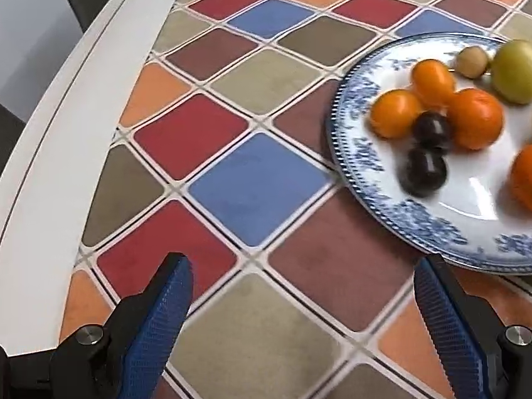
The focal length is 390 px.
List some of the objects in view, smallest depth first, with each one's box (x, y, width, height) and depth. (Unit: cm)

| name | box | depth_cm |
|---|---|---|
| dark purple grape | [401, 147, 47, 50] | 20.8 |
| dark purple grape | [412, 112, 40, 39] | 21.8 |
| small orange fruit | [447, 88, 57, 63] | 21.8 |
| small orange fruit | [369, 89, 55, 50] | 23.5 |
| small orange fruit | [410, 59, 46, 51] | 25.2 |

